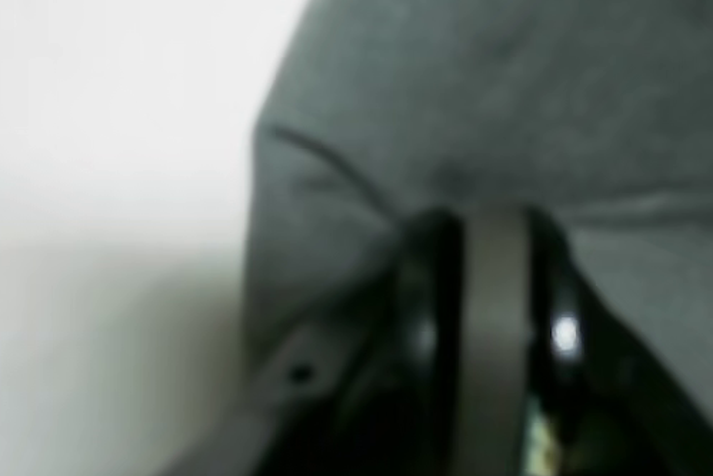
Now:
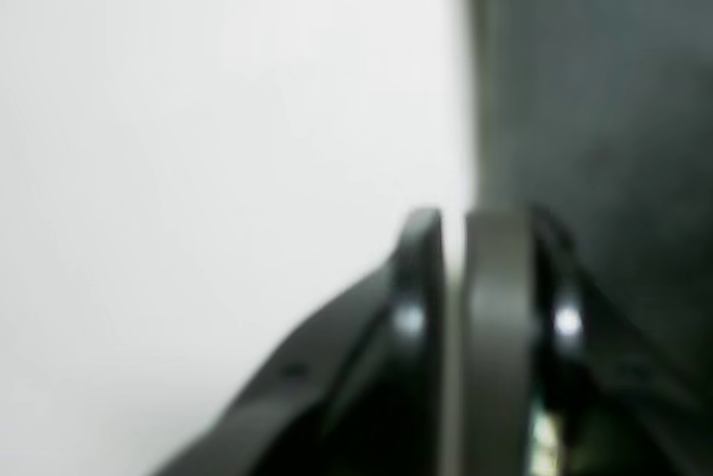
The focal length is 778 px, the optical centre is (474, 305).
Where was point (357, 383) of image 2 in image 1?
on the gripper
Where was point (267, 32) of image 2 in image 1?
out of view
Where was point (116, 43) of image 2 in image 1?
out of view
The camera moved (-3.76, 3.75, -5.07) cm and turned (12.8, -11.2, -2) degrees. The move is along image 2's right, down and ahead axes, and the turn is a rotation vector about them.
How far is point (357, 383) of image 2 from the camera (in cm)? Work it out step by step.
Same point in image 1: it moves with the camera, so can't triangulate
Estimated depth ≈ 8.7 cm
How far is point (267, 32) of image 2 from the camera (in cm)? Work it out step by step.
Same point in image 1: out of view, so can't triangulate
Estimated depth ≈ 12.9 cm
